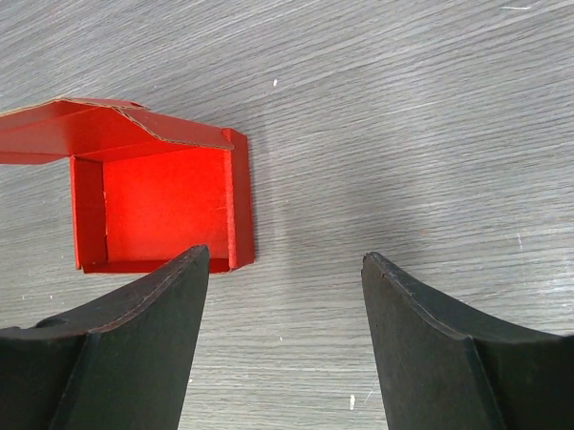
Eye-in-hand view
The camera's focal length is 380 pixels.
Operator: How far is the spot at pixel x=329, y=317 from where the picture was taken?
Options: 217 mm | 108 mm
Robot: 217 mm
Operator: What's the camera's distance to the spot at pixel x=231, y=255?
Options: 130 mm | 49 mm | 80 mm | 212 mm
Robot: 212 mm
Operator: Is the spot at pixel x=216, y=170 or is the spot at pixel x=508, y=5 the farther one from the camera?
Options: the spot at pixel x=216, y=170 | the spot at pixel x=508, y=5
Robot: the spot at pixel x=216, y=170
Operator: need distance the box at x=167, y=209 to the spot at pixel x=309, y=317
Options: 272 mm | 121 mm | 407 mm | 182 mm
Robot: 121 mm
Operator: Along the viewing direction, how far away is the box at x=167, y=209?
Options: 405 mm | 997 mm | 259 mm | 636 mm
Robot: 259 mm
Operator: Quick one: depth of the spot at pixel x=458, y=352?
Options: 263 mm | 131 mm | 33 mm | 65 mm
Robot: 65 mm
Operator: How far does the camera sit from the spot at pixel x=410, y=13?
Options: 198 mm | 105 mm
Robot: 198 mm
